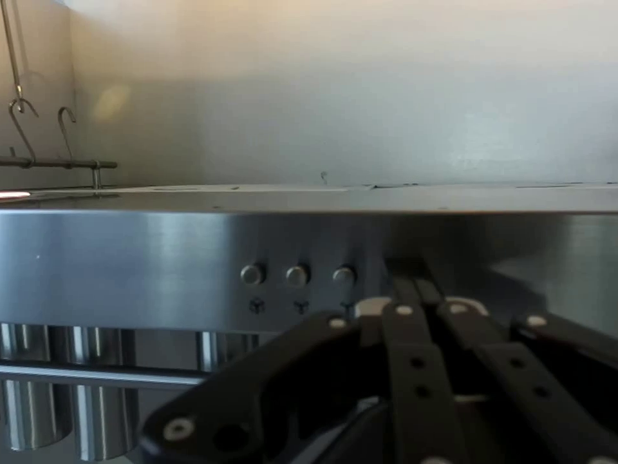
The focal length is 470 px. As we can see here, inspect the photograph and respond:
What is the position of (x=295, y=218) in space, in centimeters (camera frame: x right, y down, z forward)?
(-0.5, -0.5, 18.1)

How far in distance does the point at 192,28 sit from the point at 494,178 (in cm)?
46.8

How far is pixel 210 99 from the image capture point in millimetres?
679

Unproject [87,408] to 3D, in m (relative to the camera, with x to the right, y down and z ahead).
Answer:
(-0.112, 0.089, 0.239)

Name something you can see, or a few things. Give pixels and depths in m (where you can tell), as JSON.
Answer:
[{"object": "kitchen hood", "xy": [181, 251], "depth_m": 0.189}, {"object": "symbol", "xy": [347, 307]}]

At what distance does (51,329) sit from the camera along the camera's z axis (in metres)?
0.235

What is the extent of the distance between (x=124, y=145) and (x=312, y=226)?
606 mm

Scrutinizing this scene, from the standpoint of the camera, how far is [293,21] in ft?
2.130

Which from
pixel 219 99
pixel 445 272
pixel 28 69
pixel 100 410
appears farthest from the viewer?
pixel 219 99

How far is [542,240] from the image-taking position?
0.550ft

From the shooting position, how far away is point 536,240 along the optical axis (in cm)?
16.8

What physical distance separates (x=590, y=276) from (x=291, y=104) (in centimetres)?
54.6

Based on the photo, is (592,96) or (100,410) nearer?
(100,410)

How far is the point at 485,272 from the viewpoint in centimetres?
17.2

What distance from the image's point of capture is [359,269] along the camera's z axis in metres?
0.179

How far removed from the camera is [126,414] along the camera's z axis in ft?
0.797

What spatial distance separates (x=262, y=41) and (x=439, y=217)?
0.563m

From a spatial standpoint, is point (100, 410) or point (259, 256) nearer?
point (259, 256)
